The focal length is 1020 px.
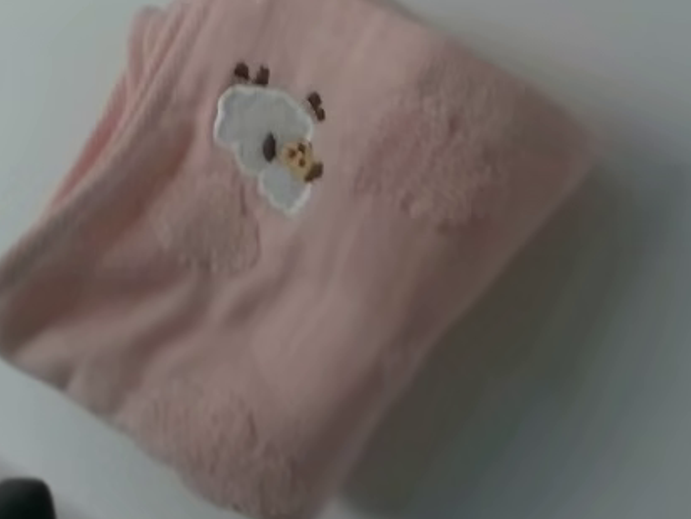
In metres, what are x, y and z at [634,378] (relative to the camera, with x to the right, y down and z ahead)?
(0.081, 0.034, 0.283)

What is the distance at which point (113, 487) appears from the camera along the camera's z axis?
0.331m

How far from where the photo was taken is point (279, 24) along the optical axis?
259 millimetres

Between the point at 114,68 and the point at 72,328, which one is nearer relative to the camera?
the point at 72,328

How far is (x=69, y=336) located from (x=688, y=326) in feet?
0.547

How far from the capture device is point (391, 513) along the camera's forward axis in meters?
0.303

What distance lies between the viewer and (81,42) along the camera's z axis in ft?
1.156

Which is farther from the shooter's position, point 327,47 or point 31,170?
point 31,170

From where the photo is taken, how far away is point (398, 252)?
0.243m

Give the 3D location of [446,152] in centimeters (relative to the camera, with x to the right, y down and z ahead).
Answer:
(2.4, -2.5, 24.0)

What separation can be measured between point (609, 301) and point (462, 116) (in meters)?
0.082

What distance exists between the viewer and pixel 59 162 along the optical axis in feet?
1.143

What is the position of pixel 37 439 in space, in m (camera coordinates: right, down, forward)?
(-0.099, 0.058, 0.341)

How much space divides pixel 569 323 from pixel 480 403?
3.5 centimetres

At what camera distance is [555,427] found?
0.290 metres

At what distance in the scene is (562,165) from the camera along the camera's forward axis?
0.256m

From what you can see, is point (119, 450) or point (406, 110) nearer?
point (406, 110)

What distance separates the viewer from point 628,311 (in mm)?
285

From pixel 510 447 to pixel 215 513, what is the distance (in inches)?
3.72

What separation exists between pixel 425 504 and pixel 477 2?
0.151 m
